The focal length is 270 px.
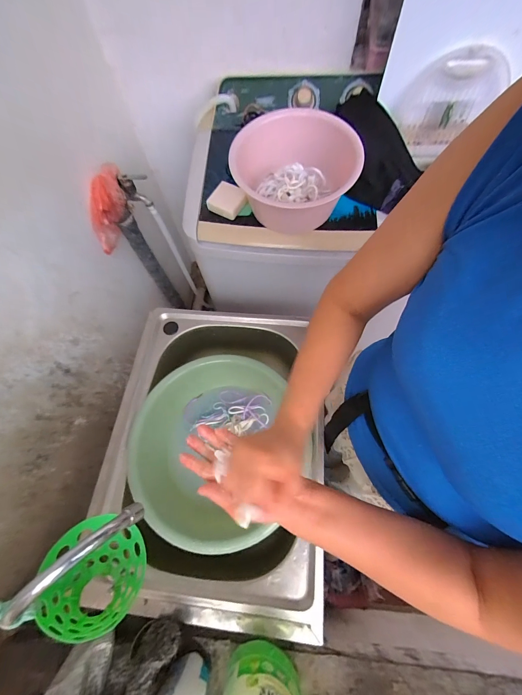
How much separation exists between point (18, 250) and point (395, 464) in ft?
2.442

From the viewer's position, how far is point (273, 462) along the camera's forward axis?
0.294 m

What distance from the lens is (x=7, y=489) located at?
52.1 cm

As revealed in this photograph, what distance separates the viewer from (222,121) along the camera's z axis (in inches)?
29.09

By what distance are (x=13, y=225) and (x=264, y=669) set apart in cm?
86.7

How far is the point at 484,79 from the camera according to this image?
24.06 inches

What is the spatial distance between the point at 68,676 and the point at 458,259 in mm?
742

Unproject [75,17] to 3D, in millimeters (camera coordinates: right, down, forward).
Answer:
(-450, -802, 665)

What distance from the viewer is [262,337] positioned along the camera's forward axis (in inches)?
28.70

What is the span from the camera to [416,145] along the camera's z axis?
72.7 cm

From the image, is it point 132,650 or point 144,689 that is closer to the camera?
point 144,689

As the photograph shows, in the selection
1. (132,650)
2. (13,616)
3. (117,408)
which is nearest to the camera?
(13,616)

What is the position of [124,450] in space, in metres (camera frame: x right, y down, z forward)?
(-0.296, 0.224, 0.595)

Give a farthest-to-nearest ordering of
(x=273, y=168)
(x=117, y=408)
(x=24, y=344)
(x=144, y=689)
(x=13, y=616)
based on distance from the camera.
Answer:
(x=117, y=408) > (x=273, y=168) > (x=24, y=344) > (x=144, y=689) > (x=13, y=616)

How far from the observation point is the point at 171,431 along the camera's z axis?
652mm

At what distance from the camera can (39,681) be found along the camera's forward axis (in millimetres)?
436

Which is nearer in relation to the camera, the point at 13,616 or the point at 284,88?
the point at 13,616

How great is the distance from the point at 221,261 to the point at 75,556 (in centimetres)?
61.4

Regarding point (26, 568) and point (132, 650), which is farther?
point (26, 568)

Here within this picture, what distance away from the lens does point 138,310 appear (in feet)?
3.119

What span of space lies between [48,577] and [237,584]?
0.334 metres

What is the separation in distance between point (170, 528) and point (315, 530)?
0.348 metres

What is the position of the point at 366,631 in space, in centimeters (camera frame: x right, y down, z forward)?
(30.7, 82.7, 79.9)
